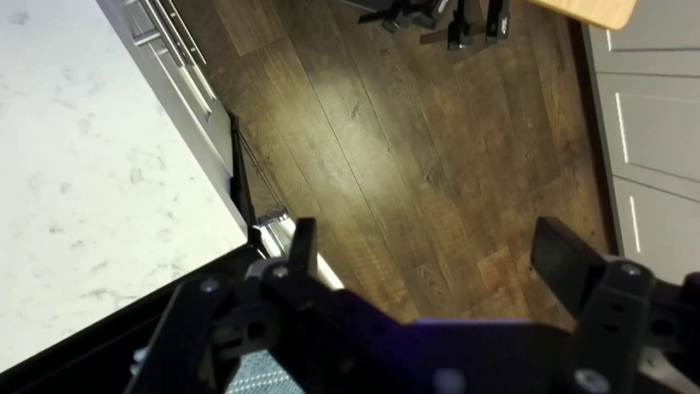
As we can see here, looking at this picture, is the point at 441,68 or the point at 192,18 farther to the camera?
the point at 441,68

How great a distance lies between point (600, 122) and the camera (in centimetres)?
143.7

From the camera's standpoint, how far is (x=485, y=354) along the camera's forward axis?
0.284 ft

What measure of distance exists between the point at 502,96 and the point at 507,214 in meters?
0.463

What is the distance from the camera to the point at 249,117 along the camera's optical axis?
3.866 ft

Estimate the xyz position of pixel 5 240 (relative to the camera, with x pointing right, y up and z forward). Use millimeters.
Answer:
(-266, -33, 309)

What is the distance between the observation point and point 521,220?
161.2cm

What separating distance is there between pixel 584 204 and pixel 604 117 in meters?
0.416

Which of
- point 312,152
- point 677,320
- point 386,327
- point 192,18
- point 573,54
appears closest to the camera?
point 386,327

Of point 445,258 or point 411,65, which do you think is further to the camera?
point 445,258

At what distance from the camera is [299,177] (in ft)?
4.181

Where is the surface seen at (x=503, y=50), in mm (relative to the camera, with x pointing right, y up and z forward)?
(510, 495, 1353)

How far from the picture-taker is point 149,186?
1.078ft

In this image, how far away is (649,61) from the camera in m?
1.150

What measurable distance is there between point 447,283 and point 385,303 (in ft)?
0.871

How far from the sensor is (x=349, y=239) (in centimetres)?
139.7

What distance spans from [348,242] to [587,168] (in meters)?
1.021

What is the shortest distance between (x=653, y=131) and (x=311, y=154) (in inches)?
42.07

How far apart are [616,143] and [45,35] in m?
1.615

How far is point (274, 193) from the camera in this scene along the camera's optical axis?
4.162ft

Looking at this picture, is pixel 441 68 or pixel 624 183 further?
pixel 624 183

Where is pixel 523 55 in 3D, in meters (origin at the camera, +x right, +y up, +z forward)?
(0.585, 0.487, 1.378)

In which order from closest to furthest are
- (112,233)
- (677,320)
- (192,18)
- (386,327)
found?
(386,327), (677,320), (112,233), (192,18)
